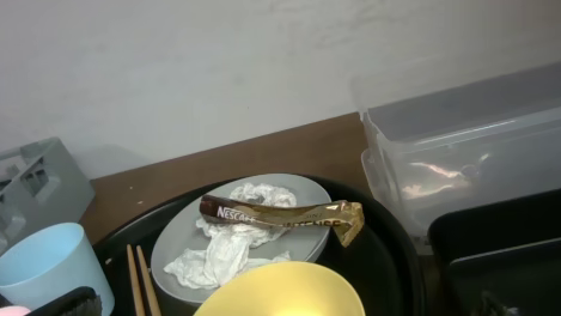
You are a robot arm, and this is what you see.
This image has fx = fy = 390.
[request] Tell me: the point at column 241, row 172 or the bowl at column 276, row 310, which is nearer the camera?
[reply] The point at column 241, row 172 and the bowl at column 276, row 310 differ in depth, and the closer of them is the bowl at column 276, row 310.
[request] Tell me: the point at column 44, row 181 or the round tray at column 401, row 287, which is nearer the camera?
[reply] The point at column 44, row 181 and the round tray at column 401, row 287 differ in depth, and the closer of them is the round tray at column 401, row 287.
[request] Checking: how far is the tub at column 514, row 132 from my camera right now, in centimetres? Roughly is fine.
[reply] The camera is separated from the tub at column 514, row 132 by 27 cm.
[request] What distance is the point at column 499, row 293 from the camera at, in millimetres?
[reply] From where the picture was taken, the point at column 499, row 293 is about 269 mm away.
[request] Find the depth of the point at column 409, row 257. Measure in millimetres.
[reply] The point at column 409, row 257 has a depth from the camera of 292 mm.
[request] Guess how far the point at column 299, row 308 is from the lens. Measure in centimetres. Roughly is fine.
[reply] The distance between the lens and the point at column 299, row 308 is 26 cm.
